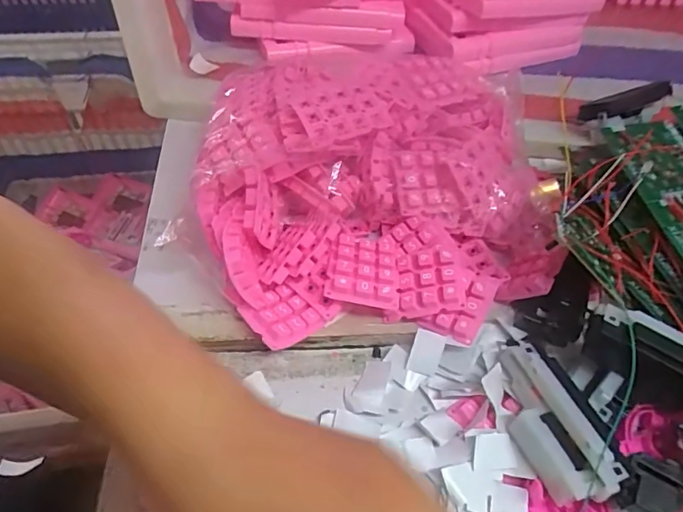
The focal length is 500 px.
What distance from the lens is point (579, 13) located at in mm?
527

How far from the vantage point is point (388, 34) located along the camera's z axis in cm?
52.2

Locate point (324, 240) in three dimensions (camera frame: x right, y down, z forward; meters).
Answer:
(-0.012, -0.011, 0.339)

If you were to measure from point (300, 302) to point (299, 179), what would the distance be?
0.086 metres

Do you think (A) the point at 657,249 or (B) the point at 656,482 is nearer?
(B) the point at 656,482

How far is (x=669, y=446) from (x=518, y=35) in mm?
405

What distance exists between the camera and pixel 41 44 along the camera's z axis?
1008 mm

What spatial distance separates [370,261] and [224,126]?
0.478ft

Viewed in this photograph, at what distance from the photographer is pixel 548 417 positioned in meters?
0.302

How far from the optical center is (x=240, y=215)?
1.080ft

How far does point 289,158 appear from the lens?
1.115 feet

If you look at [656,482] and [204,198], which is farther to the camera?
[204,198]

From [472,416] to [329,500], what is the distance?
18.4 centimetres

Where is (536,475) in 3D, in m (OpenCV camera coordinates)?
(0.114, 0.128, 0.291)

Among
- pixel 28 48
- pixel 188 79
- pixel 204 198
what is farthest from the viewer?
pixel 28 48

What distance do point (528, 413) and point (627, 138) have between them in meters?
0.246

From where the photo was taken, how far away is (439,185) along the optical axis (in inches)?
14.46

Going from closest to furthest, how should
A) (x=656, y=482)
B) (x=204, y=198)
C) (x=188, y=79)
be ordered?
(x=656, y=482) < (x=204, y=198) < (x=188, y=79)

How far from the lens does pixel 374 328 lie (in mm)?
351

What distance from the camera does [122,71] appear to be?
3.473 feet

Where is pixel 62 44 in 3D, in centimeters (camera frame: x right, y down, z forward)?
(-57.1, -43.3, 101.8)

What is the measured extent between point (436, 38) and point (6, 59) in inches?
37.02
